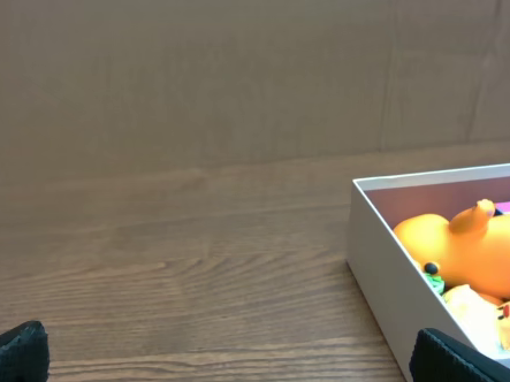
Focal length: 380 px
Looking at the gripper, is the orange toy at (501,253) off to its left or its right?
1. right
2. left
1
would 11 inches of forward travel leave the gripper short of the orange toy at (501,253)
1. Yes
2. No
2
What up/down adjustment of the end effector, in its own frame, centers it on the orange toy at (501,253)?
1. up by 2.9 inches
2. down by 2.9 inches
2
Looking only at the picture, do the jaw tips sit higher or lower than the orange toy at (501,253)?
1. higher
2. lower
2
